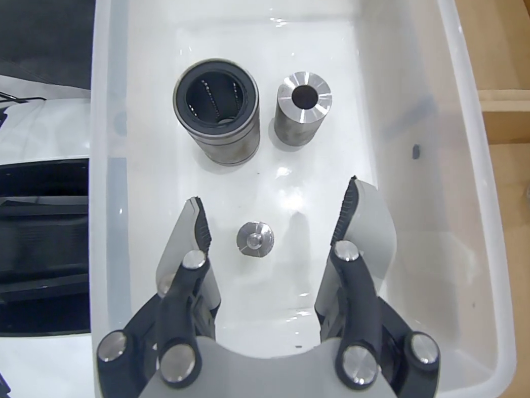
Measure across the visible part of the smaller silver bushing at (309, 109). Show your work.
Actual size ≈ 3.6 cm
Opposite edges: (276, 106), (328, 111)
Size in pixels = sqrt((328 - 276)^2 + (111 - 106)^2) = 52 px
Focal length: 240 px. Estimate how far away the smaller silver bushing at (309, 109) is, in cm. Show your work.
Distance from the camera = focal length * actual size / size in pixels = 240 * 3.6 / 52 = 16.6 cm
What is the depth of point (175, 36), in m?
0.219
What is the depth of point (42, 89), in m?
0.449
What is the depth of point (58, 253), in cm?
47.3
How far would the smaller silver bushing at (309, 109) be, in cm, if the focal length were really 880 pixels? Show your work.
Distance from the camera = focal length * actual size / size in pixels = 880 * 3.6 / 52 = 60.9 cm
